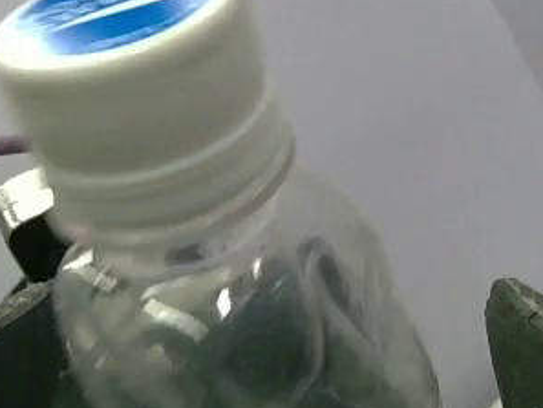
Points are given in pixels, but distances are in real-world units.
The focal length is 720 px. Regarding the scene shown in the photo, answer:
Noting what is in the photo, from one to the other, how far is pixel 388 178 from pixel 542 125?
257 millimetres

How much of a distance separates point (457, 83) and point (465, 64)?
0.03 meters

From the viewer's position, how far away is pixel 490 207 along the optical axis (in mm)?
957

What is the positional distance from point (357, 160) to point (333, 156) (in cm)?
3.3

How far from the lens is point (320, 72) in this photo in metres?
0.86

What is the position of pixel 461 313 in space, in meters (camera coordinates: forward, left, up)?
(0.943, -0.253, -0.146)

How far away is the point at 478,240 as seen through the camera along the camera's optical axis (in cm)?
95.0

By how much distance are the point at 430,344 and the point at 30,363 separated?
2.785 ft

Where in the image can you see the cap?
[128,53]

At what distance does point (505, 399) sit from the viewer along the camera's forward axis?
0.14 metres

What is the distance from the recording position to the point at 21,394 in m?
0.13

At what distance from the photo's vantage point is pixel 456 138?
935mm

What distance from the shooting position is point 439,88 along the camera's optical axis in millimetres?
923

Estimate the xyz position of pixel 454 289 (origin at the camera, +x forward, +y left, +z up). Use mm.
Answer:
(939, -242, -114)

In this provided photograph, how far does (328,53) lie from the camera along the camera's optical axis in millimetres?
867
